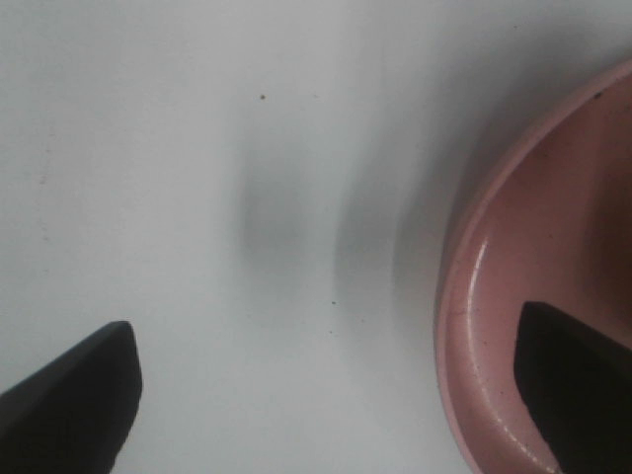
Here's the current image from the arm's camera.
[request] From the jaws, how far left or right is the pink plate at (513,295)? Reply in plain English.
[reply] Taken left-right from the claw, the pink plate at (513,295) is located 7.3 cm to the right.
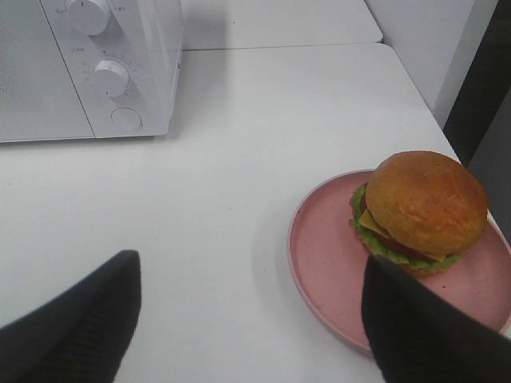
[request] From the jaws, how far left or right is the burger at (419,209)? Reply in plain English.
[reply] Taken left-right from the claw, the burger at (419,209) is located 14.2 cm to the right.
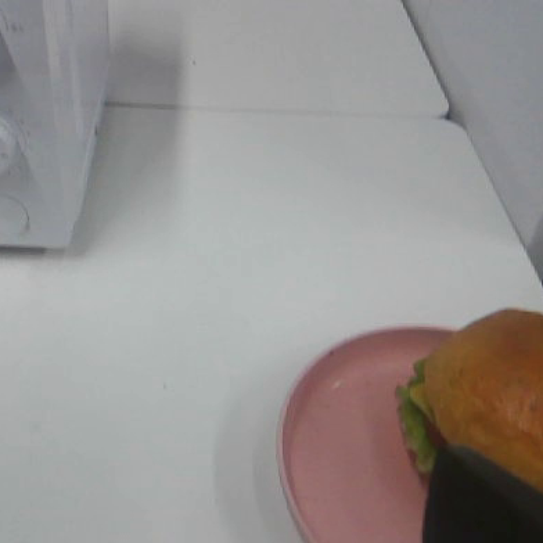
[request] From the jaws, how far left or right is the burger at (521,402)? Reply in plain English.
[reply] Taken left-right from the claw, the burger at (521,402) is located 16.0 cm to the right.
